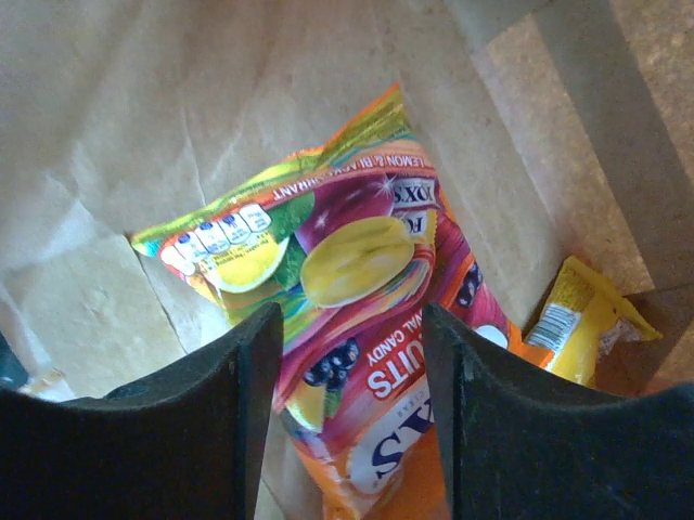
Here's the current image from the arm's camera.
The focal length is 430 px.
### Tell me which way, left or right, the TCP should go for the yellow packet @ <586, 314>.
Right

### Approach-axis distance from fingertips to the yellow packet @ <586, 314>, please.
4.2 cm

